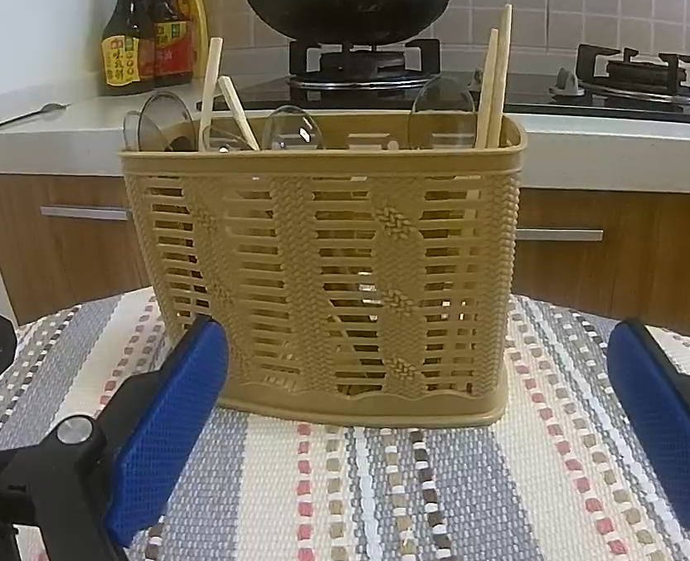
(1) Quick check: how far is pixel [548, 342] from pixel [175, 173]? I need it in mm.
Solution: 235
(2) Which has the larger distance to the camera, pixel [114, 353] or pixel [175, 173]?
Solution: pixel [114, 353]
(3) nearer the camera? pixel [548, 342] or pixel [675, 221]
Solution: pixel [548, 342]
